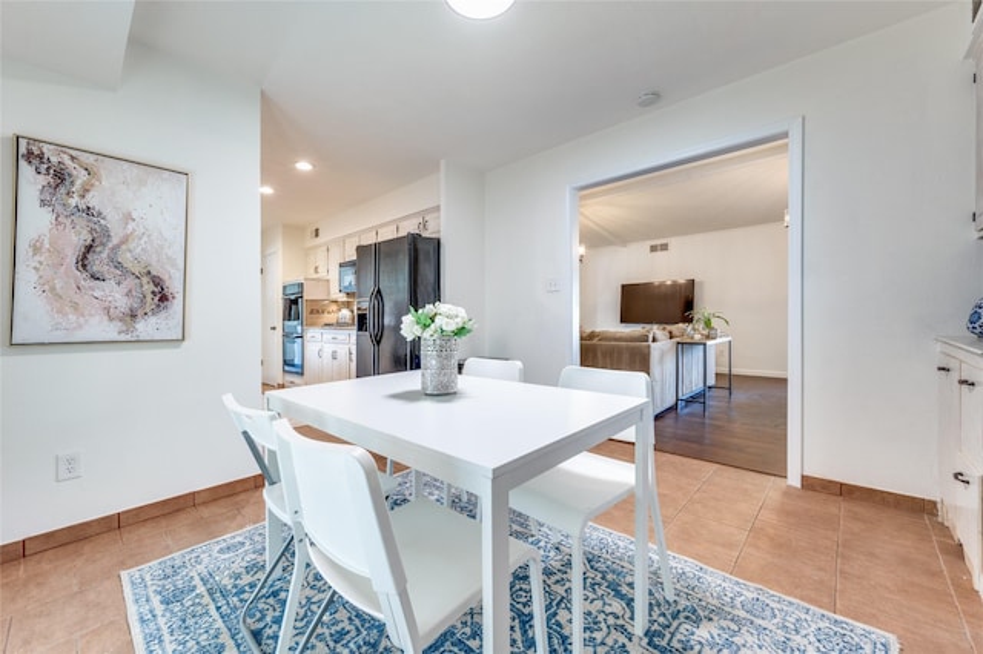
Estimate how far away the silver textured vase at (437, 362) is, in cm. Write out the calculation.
Endpoints: (439, 335), (439, 395)
True size: about 22.9 cm
Size in the image = 395 - 335 = 60 px
Focal length: about 400 px
Depth = focal length * true size / size in the image = 400 * 22.9 / 60 = 152.7 cm
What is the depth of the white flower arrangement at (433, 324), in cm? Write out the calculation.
Endpoints: (400, 325), (473, 321)
True size: about 27.3 cm
Size in the image = sqrt((473 - 400)^2 + (325 - 321)^2) = 73 px
Depth = focal length * true size / size in the image = 400 * 27.3 / 73 = 149.6 cm
